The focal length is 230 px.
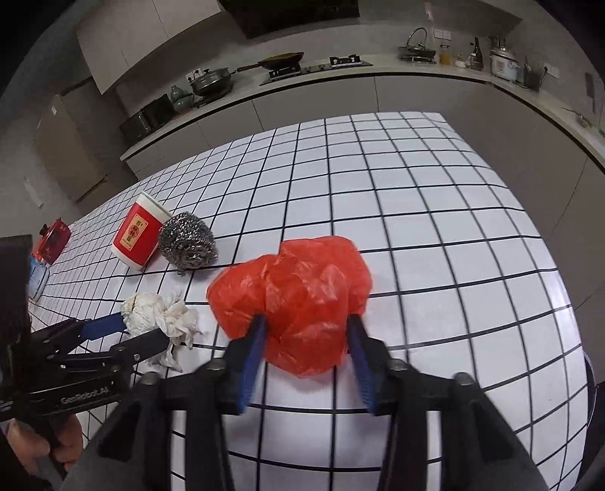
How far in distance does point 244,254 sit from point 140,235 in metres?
0.12

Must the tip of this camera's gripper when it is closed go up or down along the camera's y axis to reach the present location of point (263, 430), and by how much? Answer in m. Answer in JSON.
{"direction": "down", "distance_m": 0.069}

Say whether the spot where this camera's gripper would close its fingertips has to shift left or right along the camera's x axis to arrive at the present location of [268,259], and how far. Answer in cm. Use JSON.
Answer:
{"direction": "left", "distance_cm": 1.9}

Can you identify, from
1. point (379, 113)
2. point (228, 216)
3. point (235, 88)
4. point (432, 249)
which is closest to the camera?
point (432, 249)

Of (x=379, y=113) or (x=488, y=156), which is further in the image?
(x=488, y=156)

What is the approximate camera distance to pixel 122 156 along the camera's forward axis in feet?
4.76

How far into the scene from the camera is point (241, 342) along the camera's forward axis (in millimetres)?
88

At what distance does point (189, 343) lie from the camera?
0.518 feet

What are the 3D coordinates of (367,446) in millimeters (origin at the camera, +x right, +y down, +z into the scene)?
(36, 105, 97)

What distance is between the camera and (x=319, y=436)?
0.11m

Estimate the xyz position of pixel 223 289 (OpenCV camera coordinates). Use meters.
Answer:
(-0.043, 0.015, 0.119)

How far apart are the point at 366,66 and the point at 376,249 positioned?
1.43 m

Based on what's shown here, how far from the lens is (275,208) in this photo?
0.23m

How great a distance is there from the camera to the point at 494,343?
108 millimetres

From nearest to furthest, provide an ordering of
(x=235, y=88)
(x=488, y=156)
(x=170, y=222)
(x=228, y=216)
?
(x=170, y=222)
(x=228, y=216)
(x=488, y=156)
(x=235, y=88)

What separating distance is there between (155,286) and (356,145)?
29.9 centimetres

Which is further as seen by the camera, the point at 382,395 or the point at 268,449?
the point at 268,449

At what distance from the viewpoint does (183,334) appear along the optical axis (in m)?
0.16

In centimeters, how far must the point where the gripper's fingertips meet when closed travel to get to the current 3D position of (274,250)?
8.5

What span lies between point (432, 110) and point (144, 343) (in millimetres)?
1723

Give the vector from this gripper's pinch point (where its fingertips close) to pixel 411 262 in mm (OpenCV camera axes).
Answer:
(80, -36, 32)

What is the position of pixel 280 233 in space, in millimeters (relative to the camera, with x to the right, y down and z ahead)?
(-21, -25, 209)

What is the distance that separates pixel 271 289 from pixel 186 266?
121mm

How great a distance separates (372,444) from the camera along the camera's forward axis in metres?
0.10

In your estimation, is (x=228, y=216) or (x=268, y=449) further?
(x=228, y=216)

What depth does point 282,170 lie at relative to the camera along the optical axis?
27.7 cm
